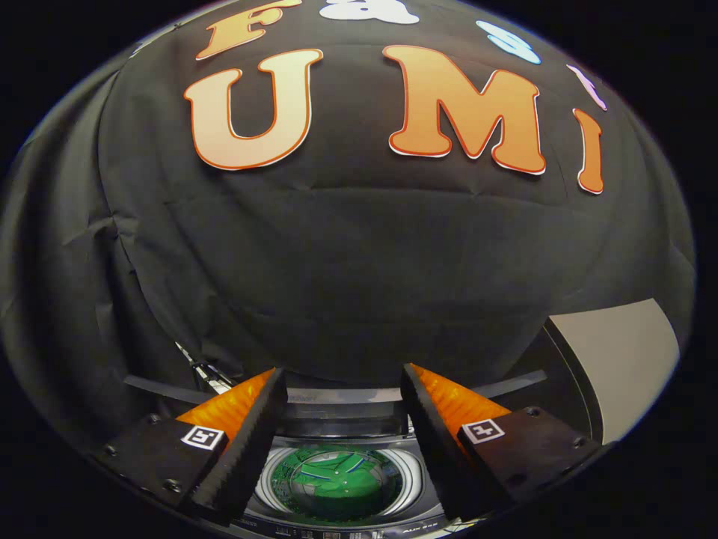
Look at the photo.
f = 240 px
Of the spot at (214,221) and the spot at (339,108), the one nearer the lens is the spot at (339,108).
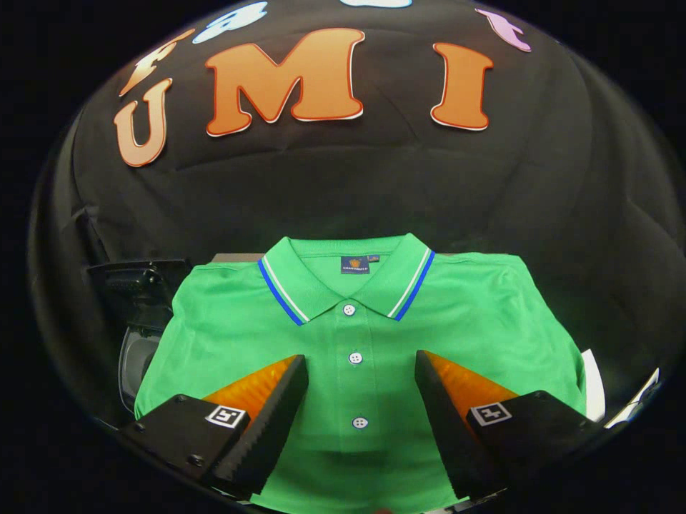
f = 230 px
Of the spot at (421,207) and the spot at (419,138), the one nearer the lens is the spot at (419,138).
